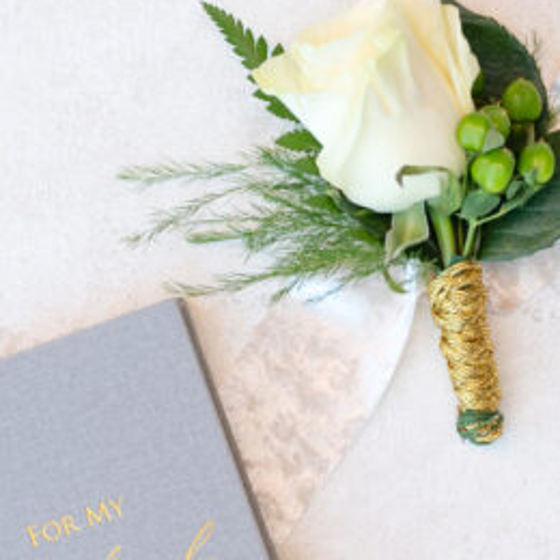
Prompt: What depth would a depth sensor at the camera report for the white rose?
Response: about 0.553 m

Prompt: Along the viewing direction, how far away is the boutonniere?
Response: about 0.562 m

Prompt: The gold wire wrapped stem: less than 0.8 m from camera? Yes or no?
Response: yes

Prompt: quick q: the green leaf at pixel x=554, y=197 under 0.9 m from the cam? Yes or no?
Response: yes

